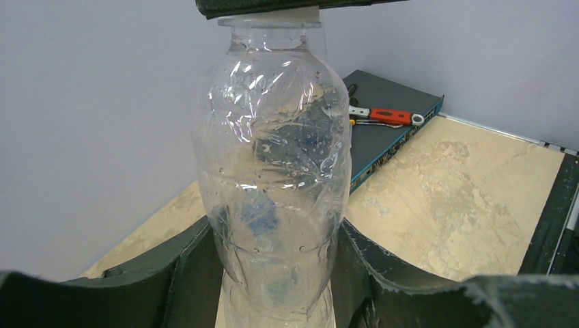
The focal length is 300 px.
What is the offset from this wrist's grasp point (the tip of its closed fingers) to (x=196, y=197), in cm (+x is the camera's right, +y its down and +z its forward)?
(-23.9, 5.7, 60.4)

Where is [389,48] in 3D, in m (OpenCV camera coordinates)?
(0.275, -0.333, 0.836)

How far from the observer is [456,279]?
0.511 m

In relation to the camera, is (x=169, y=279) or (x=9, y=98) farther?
(x=9, y=98)

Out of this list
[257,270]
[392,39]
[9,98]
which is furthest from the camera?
[392,39]

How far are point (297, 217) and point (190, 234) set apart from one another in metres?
0.040

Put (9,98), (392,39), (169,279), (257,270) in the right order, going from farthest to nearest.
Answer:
(392,39) → (9,98) → (257,270) → (169,279)

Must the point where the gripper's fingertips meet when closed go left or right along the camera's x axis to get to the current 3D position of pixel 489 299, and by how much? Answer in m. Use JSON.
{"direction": "right", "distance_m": 0.029}

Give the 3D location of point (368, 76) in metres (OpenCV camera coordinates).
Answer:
(0.233, -0.275, 0.911)

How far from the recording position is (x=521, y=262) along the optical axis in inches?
20.13

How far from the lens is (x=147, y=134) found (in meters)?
0.654

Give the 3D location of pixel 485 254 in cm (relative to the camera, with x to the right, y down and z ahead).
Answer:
(34.9, 16.3, 53.1)

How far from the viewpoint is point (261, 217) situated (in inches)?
3.71

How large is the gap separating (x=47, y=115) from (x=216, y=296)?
573 millimetres

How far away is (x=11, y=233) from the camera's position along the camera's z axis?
533 mm

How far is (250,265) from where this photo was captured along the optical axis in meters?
0.102

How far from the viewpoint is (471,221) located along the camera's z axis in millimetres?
579

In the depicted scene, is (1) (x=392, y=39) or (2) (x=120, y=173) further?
(1) (x=392, y=39)

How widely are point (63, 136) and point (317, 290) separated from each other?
0.616m

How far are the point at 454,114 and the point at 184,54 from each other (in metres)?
0.721

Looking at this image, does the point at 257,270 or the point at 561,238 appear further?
the point at 561,238

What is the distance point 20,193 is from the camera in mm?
522

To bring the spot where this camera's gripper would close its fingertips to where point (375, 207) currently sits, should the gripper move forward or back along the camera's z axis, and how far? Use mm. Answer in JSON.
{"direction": "forward", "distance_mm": 492}

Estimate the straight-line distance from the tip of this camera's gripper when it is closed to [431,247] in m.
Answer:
0.508

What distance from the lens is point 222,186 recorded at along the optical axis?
0.308ft

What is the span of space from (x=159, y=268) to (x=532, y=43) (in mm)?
806
